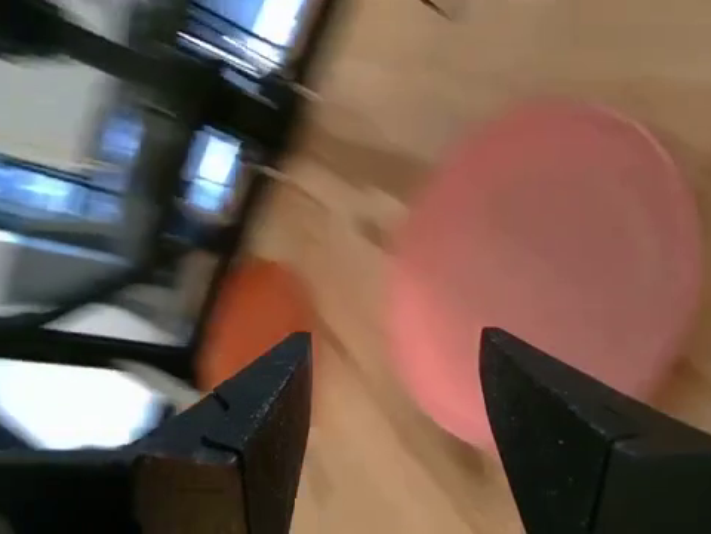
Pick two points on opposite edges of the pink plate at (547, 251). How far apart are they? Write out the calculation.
Real size ≈ 19.4 cm
Edges: (390, 315), (695, 213)
Size in the image = √((695 - 390)² + (315 - 213)²) = 322 px
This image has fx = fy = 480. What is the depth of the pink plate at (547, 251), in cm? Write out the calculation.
Depth = focal length · real size / size in the image = 480 · 19.4 / 322 = 28.9 cm
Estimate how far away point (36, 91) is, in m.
2.665
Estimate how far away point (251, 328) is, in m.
0.583
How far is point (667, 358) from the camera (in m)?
0.221
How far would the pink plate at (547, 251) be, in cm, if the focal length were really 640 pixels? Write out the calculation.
Depth = focal length · real size / size in the image = 640 · 19.4 / 322 = 38.6 cm
